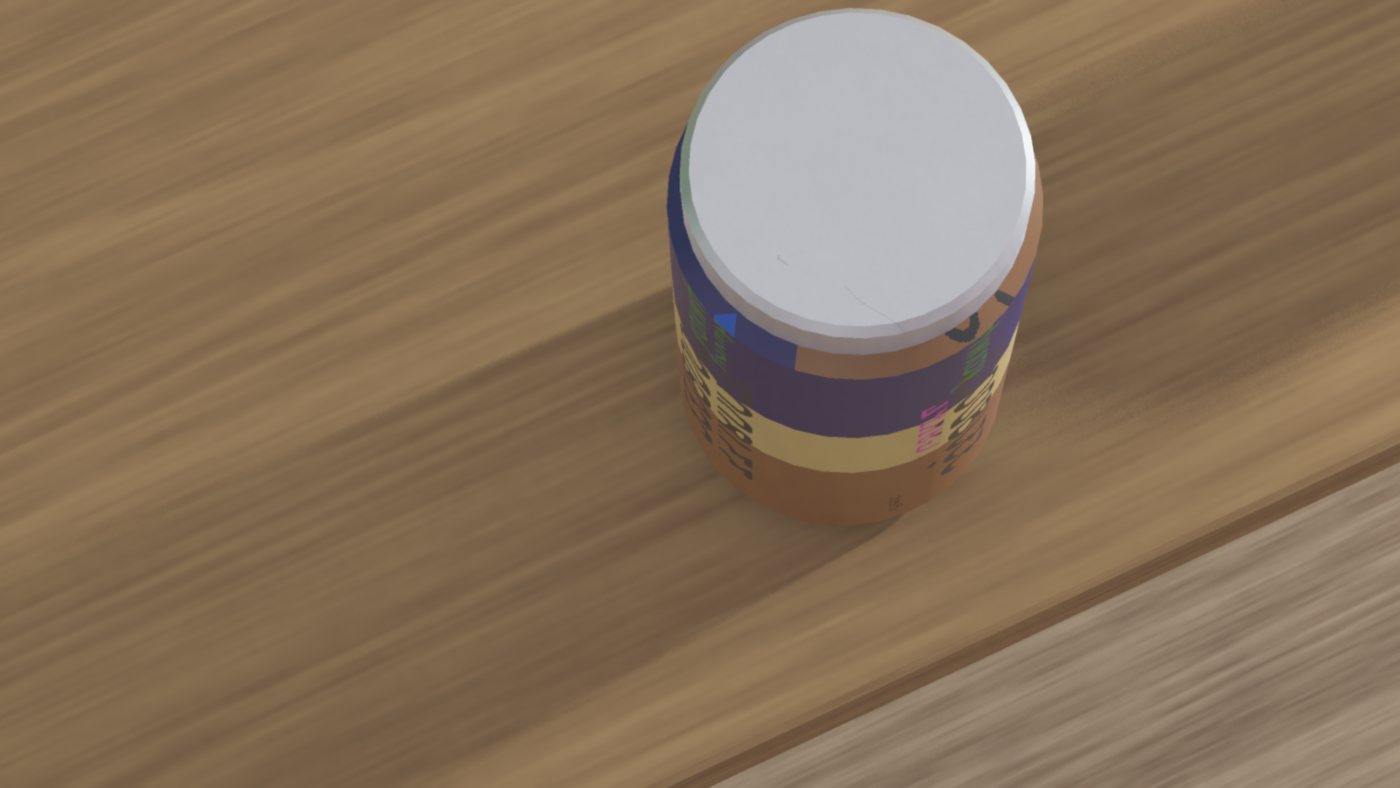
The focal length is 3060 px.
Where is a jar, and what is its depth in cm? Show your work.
Location: (850, 262)
Edges: (668, 221), (1021, 309)
Size in pixels = sqrt((1021 - 668)^2 + (309 - 221)^2) = 364 px
True size: about 8.1 cm
Depth = focal length * true size / size in pixels = 3060 * 8.1 / 364 = 68.1 cm
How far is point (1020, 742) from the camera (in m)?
1.67
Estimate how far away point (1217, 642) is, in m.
1.68
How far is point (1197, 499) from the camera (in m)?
0.79
